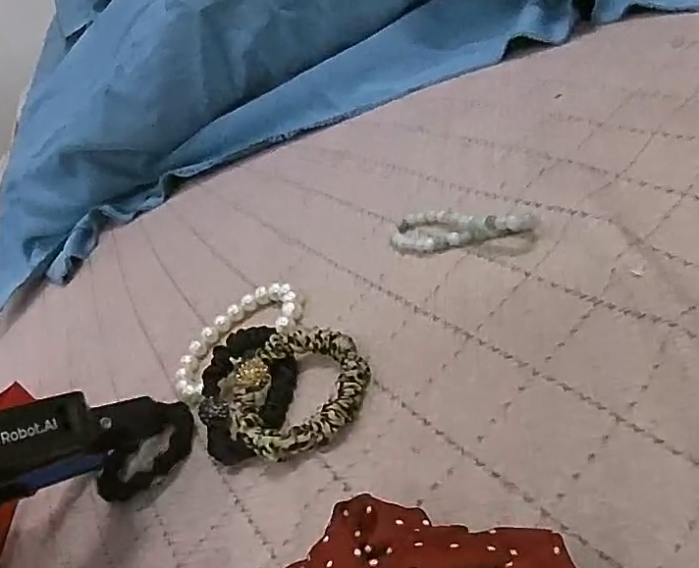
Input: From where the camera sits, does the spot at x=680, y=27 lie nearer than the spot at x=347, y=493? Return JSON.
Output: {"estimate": false}
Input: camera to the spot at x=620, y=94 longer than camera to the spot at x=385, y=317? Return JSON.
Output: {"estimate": true}
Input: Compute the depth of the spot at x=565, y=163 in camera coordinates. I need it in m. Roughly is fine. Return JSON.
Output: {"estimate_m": 0.26}
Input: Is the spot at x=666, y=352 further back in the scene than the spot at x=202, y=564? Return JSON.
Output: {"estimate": false}
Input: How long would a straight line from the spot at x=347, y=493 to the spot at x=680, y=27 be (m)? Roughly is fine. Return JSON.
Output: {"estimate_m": 0.35}
